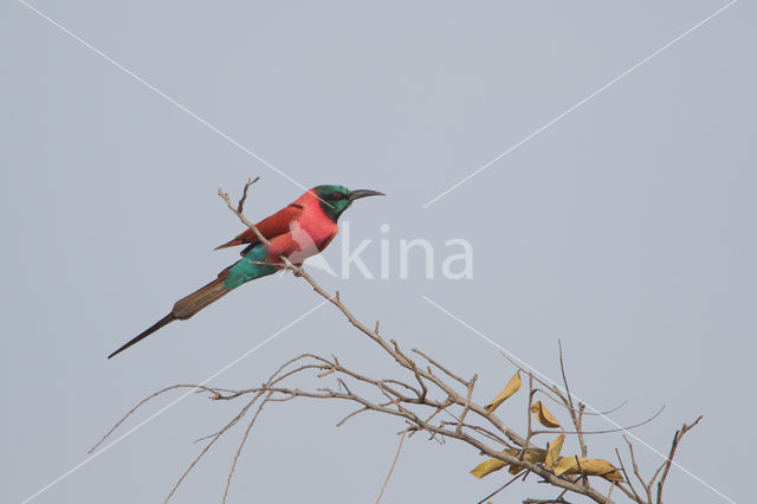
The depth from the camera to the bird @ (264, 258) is 146 centimeters.
